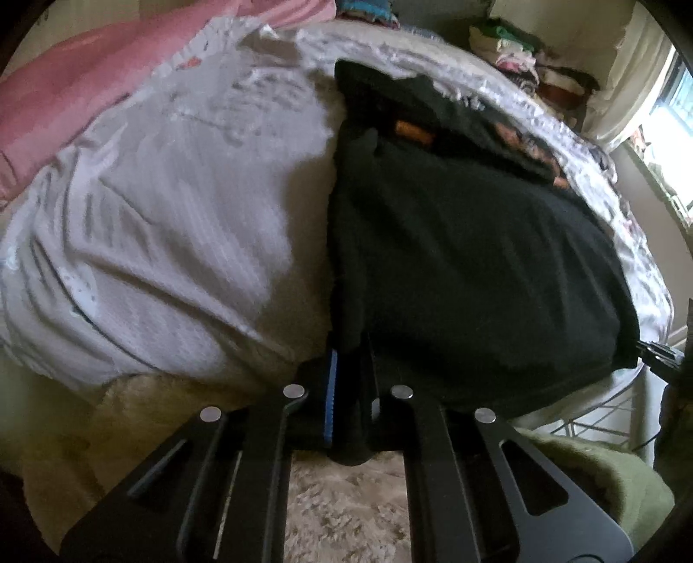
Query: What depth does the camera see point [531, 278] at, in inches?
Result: Approximately 6.6 inches.
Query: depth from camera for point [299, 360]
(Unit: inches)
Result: Looks like 5.0 inches.
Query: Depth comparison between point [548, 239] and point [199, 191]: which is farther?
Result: point [548, 239]
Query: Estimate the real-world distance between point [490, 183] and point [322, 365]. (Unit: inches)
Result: Just about 8.6 inches.
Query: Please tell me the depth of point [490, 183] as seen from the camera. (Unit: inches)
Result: Around 8.2 inches.
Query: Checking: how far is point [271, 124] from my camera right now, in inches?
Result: Point [271, 124] sits about 8.4 inches away.
